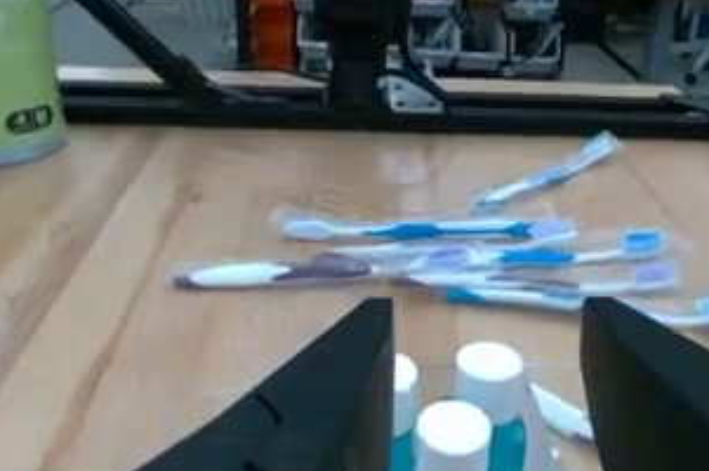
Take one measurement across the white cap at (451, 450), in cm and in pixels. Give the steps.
True span ≈ 2.2 cm
Edges: (415, 450), (488, 450)
Span in the image = 488 − 415 = 73 px
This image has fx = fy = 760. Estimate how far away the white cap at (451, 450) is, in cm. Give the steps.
Depth = focal length × true span / span in the image = 760 × 2.2 / 73 = 22.9 cm
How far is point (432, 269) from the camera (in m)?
0.486
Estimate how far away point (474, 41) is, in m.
2.372
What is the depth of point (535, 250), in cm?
51.3
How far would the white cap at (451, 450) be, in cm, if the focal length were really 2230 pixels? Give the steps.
Depth = focal length × true span / span in the image = 2230 × 2.2 / 73 = 67.2 cm
